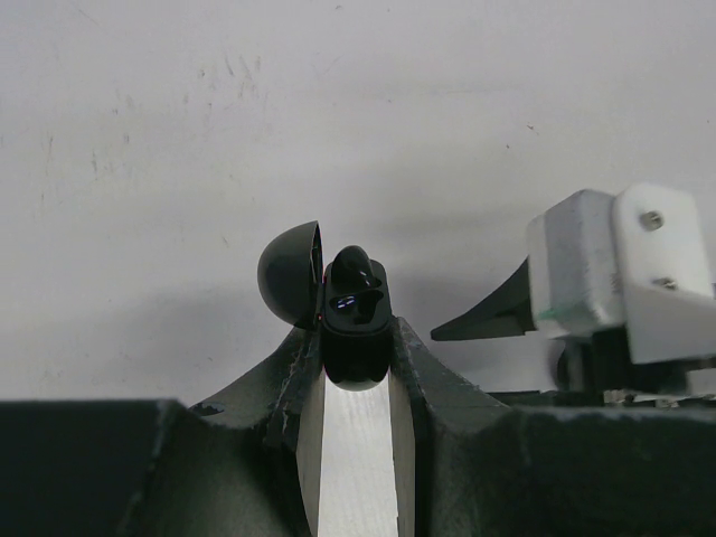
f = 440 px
* **true distance point (248, 71) to point (516, 82):** 208 mm.
* **depth gap the black charging case at (358, 312) vs point (310, 489):** 33 mm.
* **distance between point (324, 69) and the black charging case at (358, 312):** 255 mm.
* **point (360, 289) or point (248, 71) in front:** Point (360, 289).
* **point (542, 366) observed depth:** 303 mm.
* **estimated depth of point (516, 82):** 348 mm.
* **point (339, 110) depth value:** 317 mm.
* **point (324, 69) observed depth:** 321 mm.
